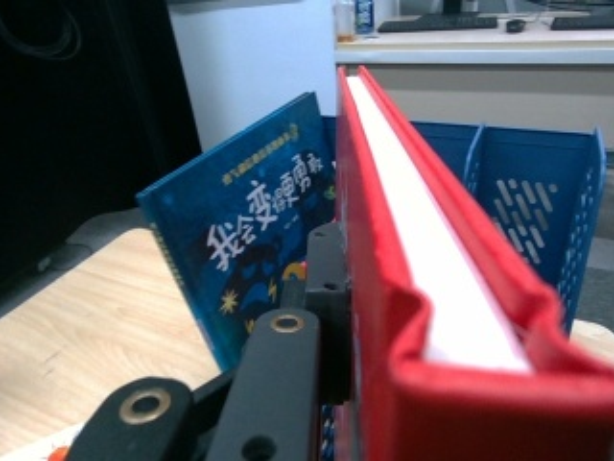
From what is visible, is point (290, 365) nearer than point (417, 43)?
Yes

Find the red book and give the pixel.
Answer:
(423,260)

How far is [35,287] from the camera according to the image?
1776mm

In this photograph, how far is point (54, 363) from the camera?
54.8cm

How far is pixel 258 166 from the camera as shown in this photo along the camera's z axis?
0.33 meters

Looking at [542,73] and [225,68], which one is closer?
[542,73]

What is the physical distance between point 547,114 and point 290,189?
1.26 metres

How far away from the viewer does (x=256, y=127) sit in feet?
1.07

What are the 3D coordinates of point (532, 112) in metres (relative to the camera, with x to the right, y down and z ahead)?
(0.734, -0.384, 1.310)

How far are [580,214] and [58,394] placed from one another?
1.900 ft

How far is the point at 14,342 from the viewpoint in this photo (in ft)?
1.94

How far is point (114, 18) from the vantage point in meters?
1.46

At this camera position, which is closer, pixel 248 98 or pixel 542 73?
pixel 542 73

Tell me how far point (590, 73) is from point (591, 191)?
1.19m

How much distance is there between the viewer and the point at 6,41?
1386 mm

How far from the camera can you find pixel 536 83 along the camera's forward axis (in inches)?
49.62

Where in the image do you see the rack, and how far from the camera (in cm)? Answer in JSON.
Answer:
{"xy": [538, 202], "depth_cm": 35.4}

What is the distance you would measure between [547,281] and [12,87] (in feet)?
5.54

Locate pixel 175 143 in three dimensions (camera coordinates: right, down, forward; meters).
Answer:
(-0.539, -0.361, 1.751)
